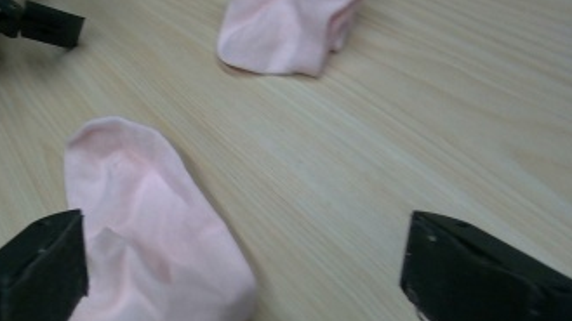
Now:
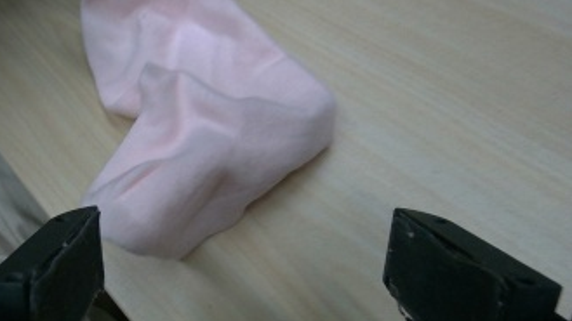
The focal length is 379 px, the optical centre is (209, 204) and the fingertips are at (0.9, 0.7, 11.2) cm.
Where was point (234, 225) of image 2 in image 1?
out of view
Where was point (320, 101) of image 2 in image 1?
[240, 285]
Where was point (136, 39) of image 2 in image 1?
[107, 183]
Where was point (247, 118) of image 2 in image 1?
[172, 305]
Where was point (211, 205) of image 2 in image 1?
out of view
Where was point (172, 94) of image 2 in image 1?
[118, 267]
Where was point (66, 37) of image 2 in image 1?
[53, 164]
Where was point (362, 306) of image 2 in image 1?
out of view
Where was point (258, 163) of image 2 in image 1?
out of view
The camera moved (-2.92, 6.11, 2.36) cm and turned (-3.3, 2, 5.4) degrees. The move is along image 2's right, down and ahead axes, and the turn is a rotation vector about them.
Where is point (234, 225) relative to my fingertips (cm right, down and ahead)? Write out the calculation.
Match in image 1: out of view, so can't triangulate
Estimated depth ≈ 14.4 cm
Right of the camera = (x − centre x) × depth / focal length = (234 − 209) × 14.4 / 379 = 0.9 cm
Down from the camera = (y − centre y) × depth / focal length = (225 − 204) × 14.4 / 379 = 0.8 cm
From the fingertips = (right, down, depth) − fingertips = (0.9, 0.8, 14.4) − (0.9, 0.7, 11.2) = (0.0, 0.1, 3.2) cm
Between the fingers? no
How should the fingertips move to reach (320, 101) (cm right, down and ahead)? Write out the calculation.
Match in image 1: (240, 285)
Lens distortion: small
Without the rotation = (240, 285) rotated by (3.3, -2, -5.4) degrees = (233, 260)
Disparity in y = 260 − 101 = 159 px
Pixels from centre = 260 − 204 = 56 px
Depth = (focal length × move down − pixels from centre × move ahead) / disparity = (379 × 6.11 − 56 × 2.36) / 159 = (2315.69 − 132.16) / 159 = 2183.53 / 159 = 13.7 cm
Right of the camera = (x − centre x) × depth / focal length = (320 − 209) × 13.7 / 379 = 4.0 cm
Down from the camera = (y − centre y) × depth / focal length = (101 − 204) × 13.7 / 379 = -3.7 cm
From the fingertips = (right, down, depth) − fingertips = (4.0, -3.7, 13.7) − (0.9, 0.7, 11.2) = (3.1, -4.4, 2.5) cm
Between the fingers? no
